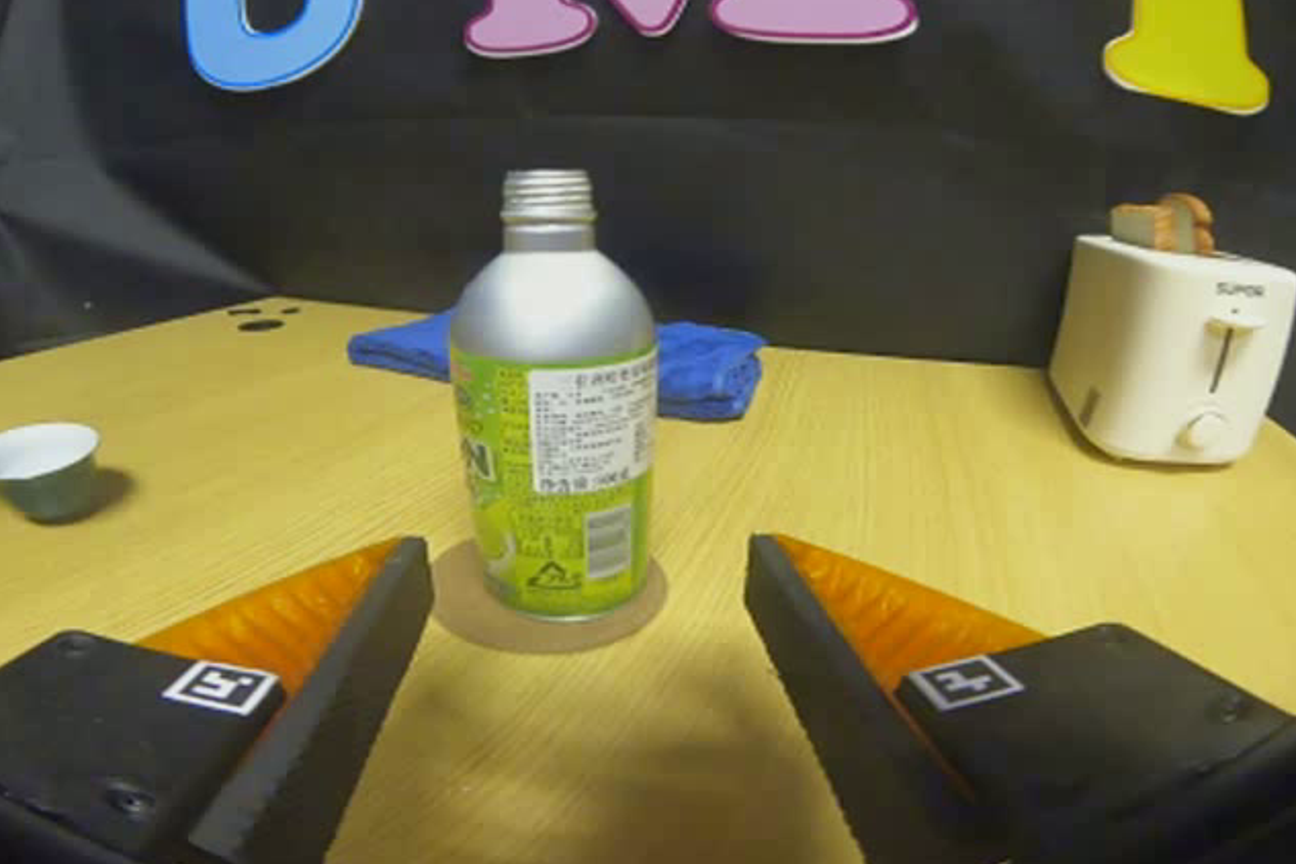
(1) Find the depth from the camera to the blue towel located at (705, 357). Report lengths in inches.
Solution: 17.2
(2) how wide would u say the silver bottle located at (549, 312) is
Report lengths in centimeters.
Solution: 6.1
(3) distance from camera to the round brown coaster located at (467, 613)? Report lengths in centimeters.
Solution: 20.8
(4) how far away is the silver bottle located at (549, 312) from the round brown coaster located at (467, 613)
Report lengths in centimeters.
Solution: 13.1
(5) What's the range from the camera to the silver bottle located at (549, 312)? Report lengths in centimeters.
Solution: 17.9
